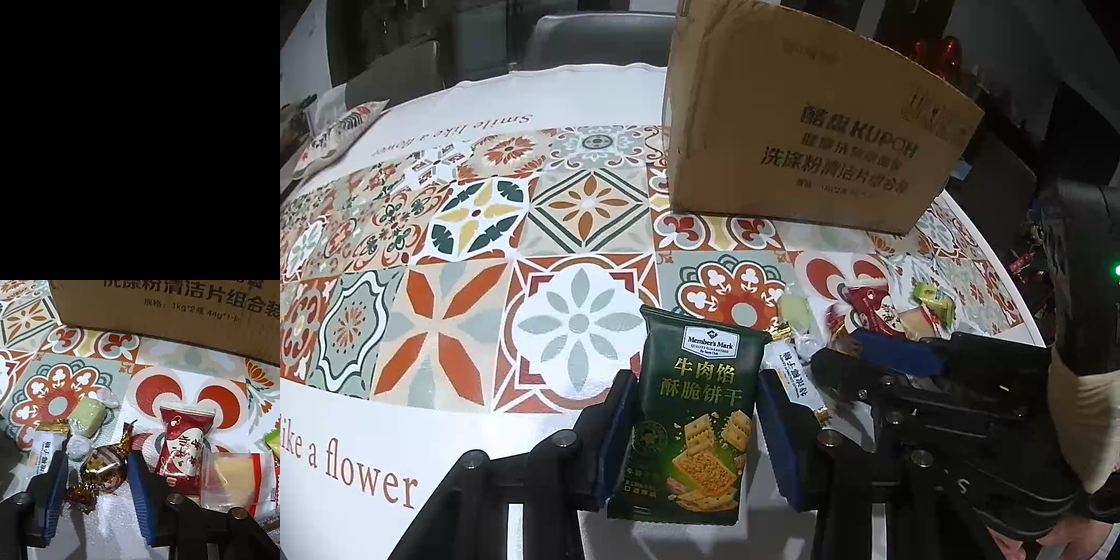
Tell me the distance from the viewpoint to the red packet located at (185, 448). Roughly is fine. 12 centimeters
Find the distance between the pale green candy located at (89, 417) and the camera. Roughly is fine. 14 centimeters
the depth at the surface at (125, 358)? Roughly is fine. 17 centimeters
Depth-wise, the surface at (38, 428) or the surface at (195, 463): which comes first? the surface at (195, 463)
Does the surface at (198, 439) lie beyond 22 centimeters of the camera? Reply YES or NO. NO
